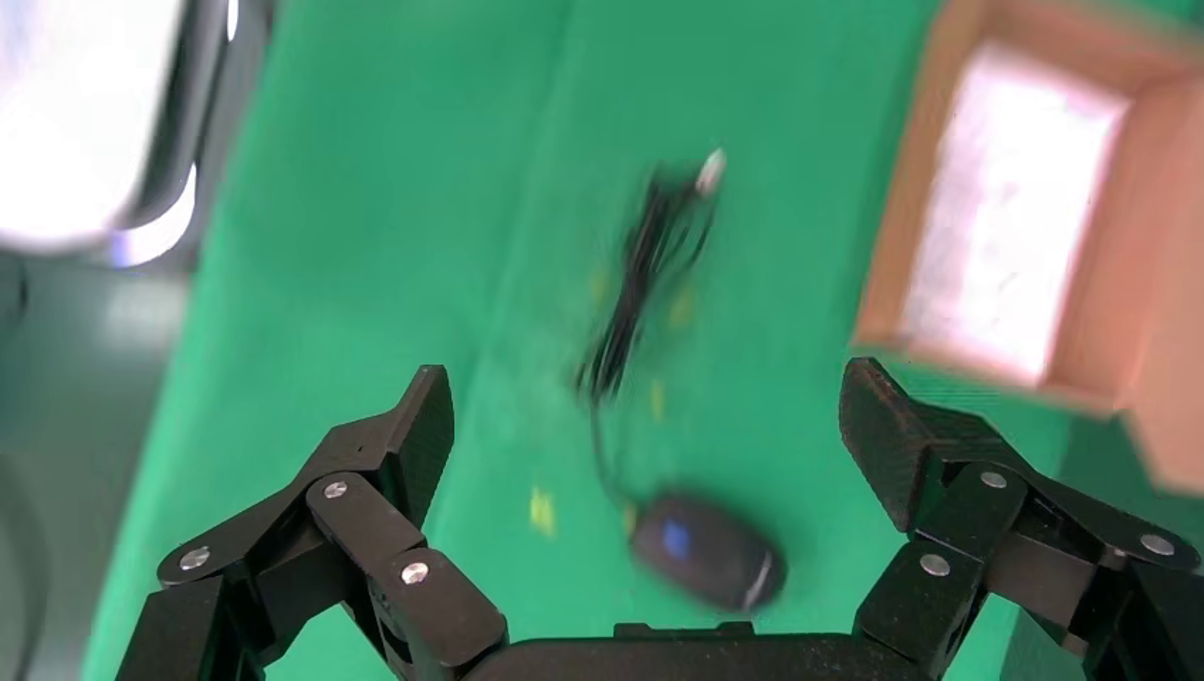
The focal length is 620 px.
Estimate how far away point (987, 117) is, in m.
0.43
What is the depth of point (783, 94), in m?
0.40
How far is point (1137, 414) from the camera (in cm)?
42.5
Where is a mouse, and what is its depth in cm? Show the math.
Position in the image: (704, 548)
Endpoints: (639, 512), (772, 589)
Span in the image = √((772 - 639)² + (589 - 512)²) = 154 px
True span ≈ 9.6 cm
Distance = focal length × true span / span in the image = 620 × 9.6 / 154 = 38.6 cm
